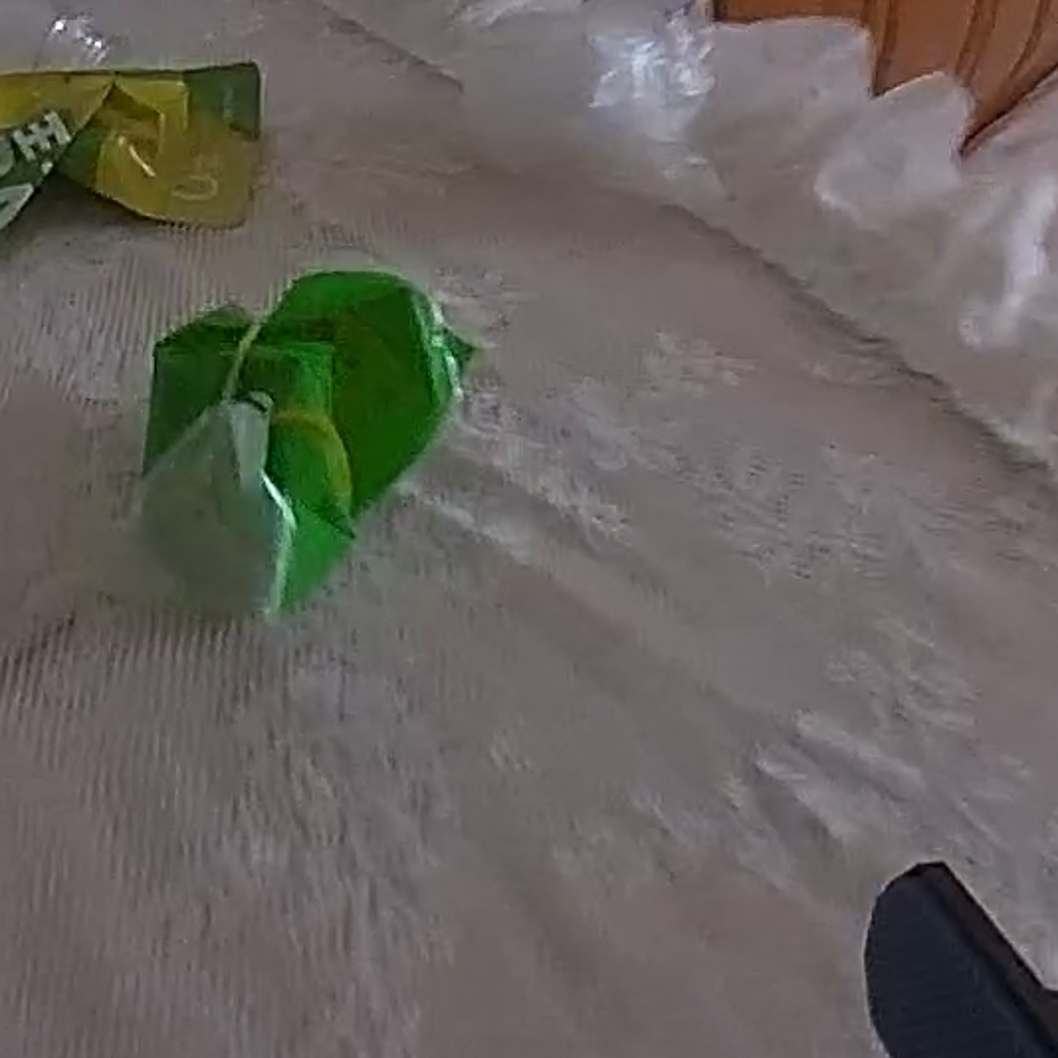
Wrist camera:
Is the green wrapper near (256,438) too big across to fit between gripper fingers set to 5 inches? Return a boolean.
False
camera fixed. does the green wrapper move left or right to get centred horizontally?
right
